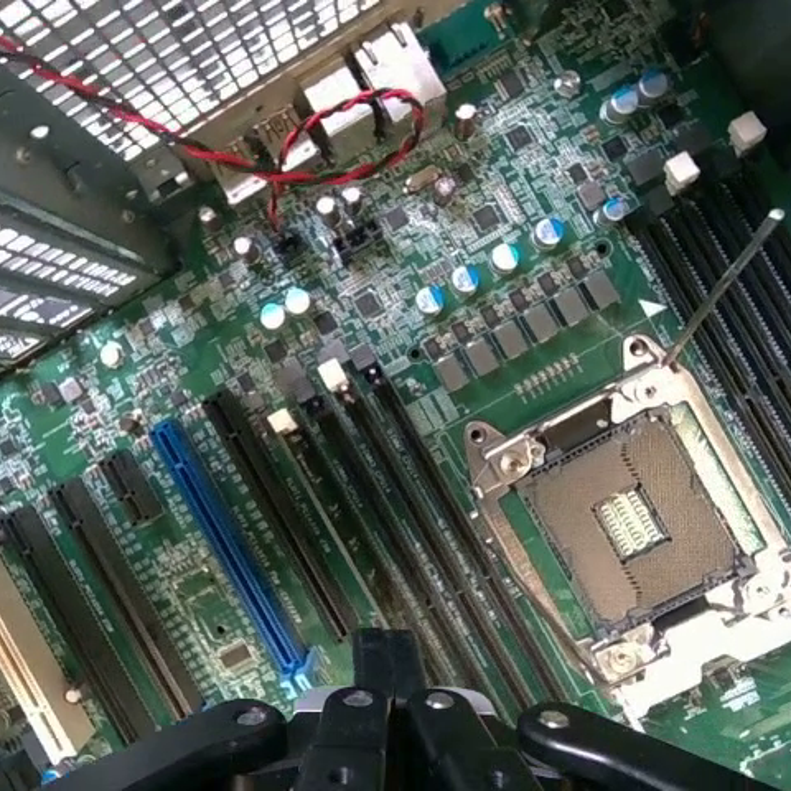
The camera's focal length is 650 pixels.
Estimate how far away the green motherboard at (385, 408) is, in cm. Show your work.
Real size ≈ 20.4 cm
Edges: (231, 209), (619, 709)
Size in the image = √((619 - 231)² + (709 - 209)²) = 633 px
Depth = focal length · real size / size in the image = 650 · 20.4 / 633 = 20.9 cm
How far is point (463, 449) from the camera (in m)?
0.210
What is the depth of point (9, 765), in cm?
21.9
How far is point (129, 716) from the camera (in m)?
0.217
